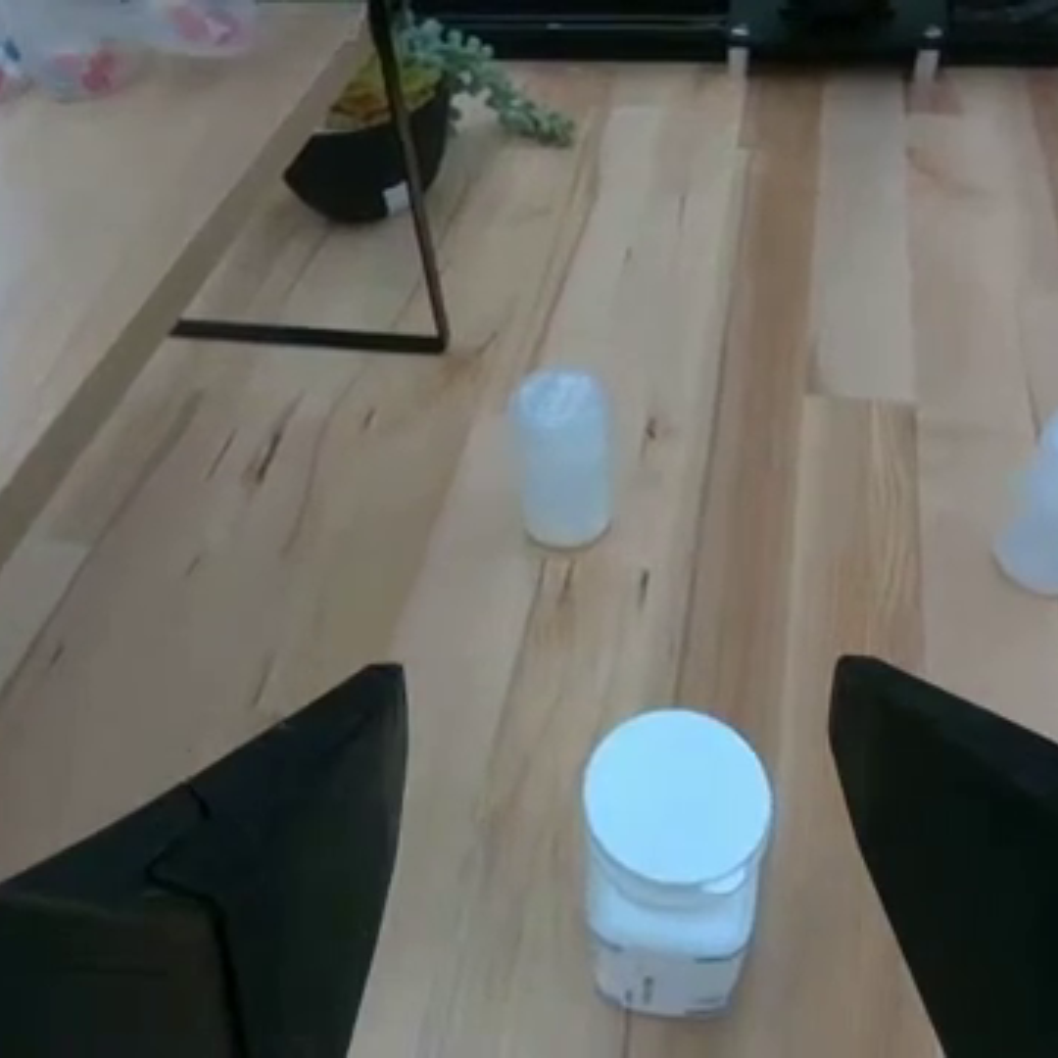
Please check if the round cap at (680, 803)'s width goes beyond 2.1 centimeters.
yes
